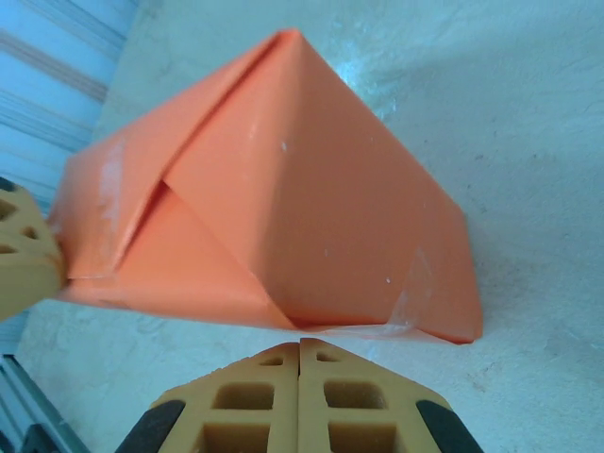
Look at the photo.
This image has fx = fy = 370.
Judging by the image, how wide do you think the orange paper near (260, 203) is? 2.7 in
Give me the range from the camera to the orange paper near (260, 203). 3.0 in
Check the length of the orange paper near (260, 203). 6.6 in
